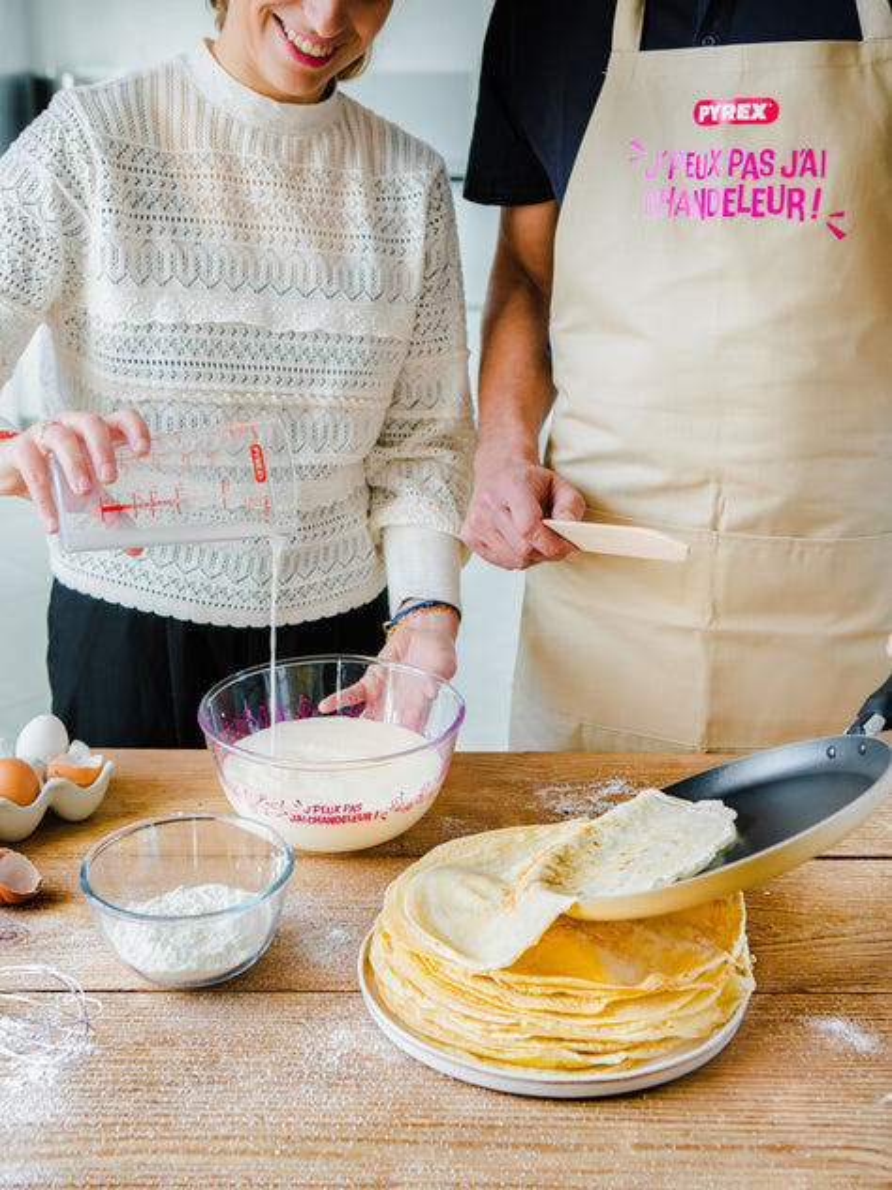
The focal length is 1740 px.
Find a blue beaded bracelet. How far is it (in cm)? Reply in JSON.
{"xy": [418, 609], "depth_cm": 156.4}
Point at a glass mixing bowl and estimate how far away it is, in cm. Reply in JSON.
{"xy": [332, 746], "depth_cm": 135.6}
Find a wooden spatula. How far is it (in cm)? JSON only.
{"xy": [621, 539], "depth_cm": 149.7}
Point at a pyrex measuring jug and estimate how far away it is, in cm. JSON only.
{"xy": [185, 490], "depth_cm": 128.1}
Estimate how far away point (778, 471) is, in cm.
156.5
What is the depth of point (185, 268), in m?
1.51
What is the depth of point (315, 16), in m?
1.41
